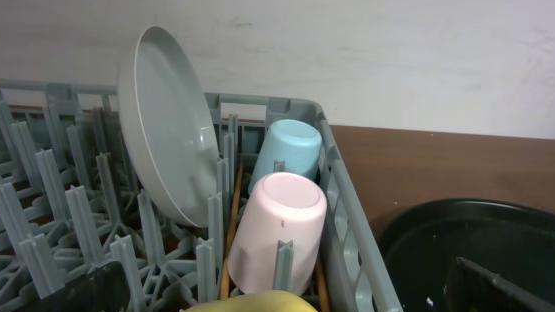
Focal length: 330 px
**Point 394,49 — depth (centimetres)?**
Roughly 56.4 centimetres

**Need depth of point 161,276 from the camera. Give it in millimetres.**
Roughly 275 millimetres

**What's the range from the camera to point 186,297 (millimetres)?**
Roughly 259 millimetres

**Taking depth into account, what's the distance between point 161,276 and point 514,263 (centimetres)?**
Roughly 35.7 centimetres

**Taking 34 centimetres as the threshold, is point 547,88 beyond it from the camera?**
Yes

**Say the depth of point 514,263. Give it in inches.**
Roughly 13.1 inches

